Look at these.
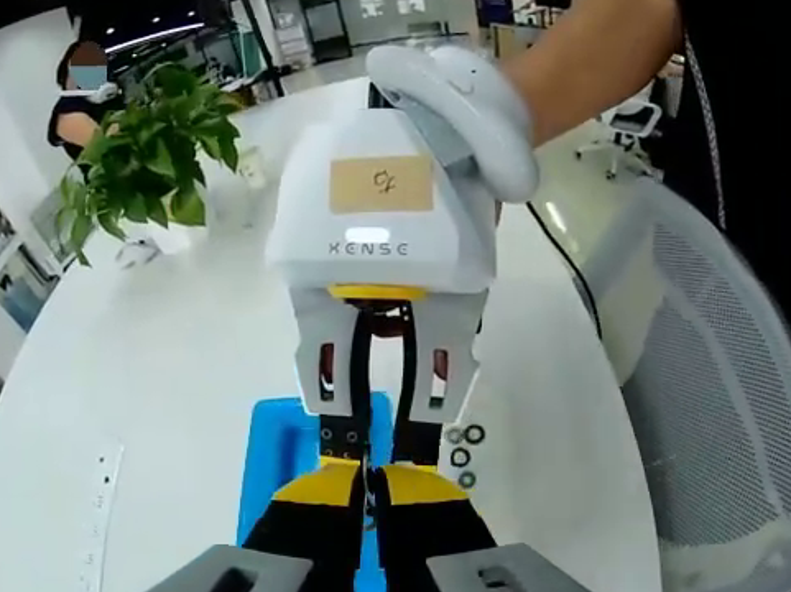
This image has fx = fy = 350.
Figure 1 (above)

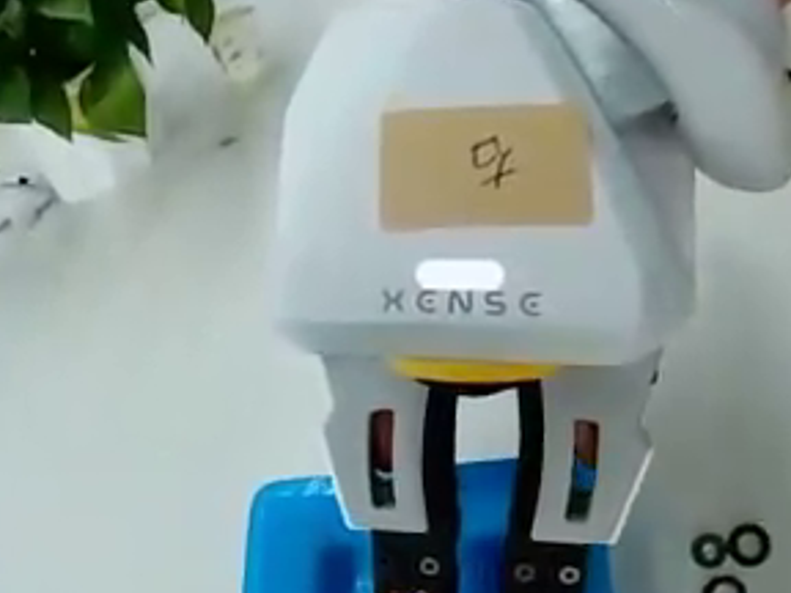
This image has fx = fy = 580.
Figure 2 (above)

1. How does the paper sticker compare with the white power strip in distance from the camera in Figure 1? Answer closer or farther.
closer
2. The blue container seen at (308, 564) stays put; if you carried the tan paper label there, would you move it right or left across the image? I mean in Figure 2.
left
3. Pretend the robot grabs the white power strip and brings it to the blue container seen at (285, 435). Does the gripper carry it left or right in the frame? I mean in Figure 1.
right
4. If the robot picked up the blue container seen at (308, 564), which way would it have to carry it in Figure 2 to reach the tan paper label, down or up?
up
